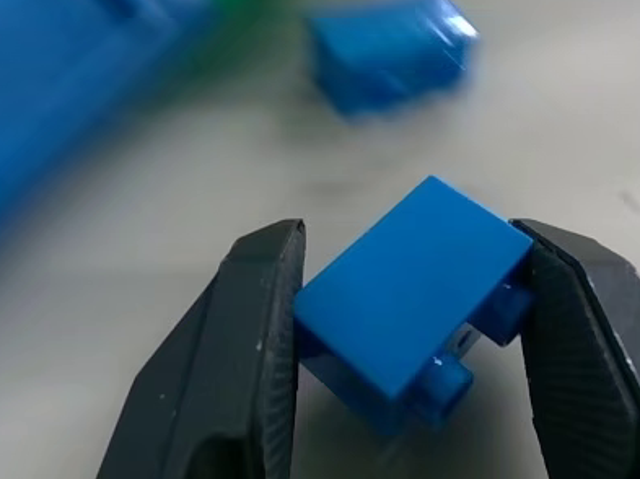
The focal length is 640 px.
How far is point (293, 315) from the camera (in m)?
0.087
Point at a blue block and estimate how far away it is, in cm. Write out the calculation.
Position in the image: (411, 295)
Edge pixels: (337, 394), (491, 213)
Size in pixels = sqrt((491 - 337)^2 + (394 - 213)^2) = 238 px
True size ≈ 3.5 cm
Distance from the camera = focal length * true size / size in pixels = 640 * 3.5 / 238 = 9.4 cm
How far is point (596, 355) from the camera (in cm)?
6.9
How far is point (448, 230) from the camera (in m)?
0.095
